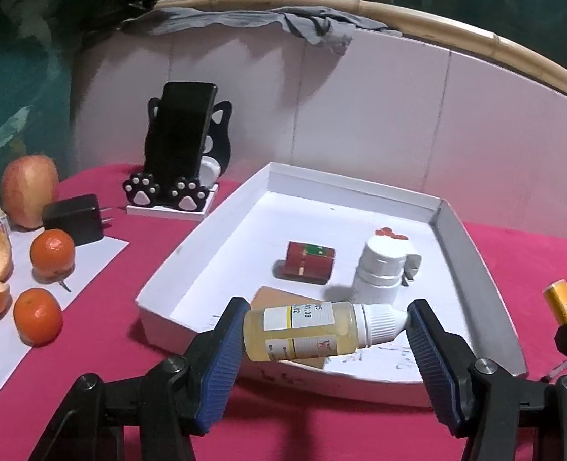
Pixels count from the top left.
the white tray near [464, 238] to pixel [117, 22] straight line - 57.5 cm
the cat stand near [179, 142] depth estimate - 35.6 cm
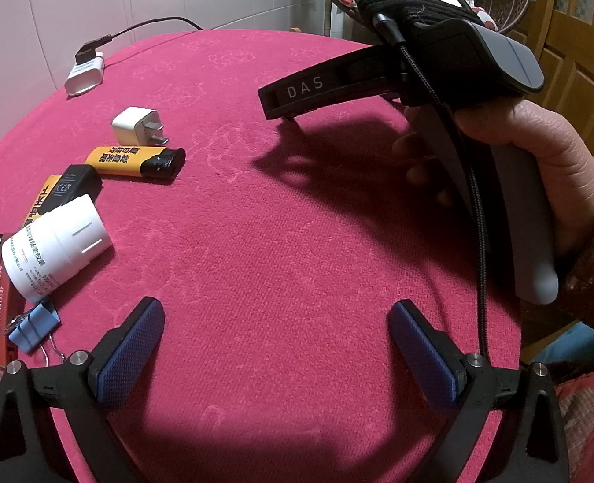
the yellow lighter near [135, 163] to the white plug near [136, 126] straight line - 2.8 cm
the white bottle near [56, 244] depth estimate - 8.8 cm
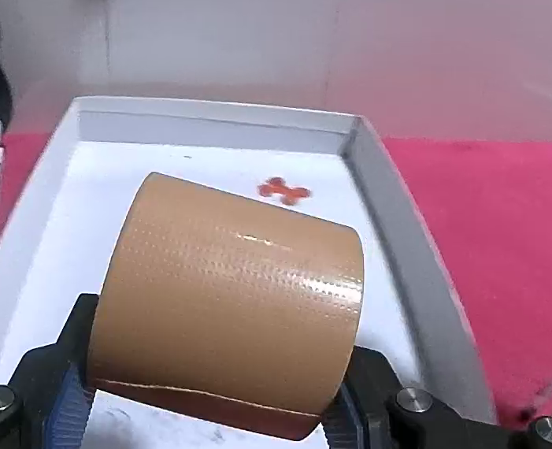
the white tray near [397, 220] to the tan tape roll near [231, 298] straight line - 27.2 cm
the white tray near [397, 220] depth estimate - 34.0 cm
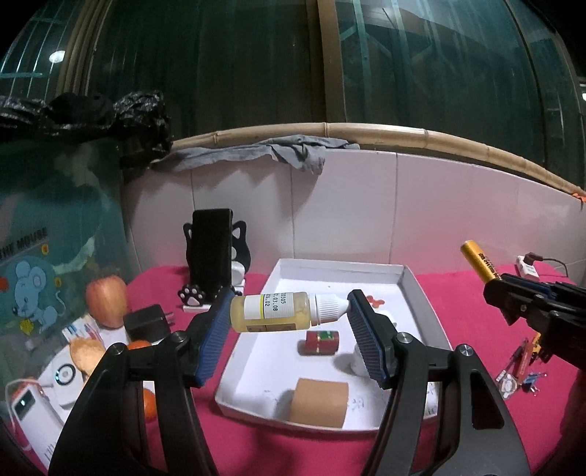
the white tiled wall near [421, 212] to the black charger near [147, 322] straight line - 50.7 cm
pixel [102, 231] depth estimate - 32.4 cm
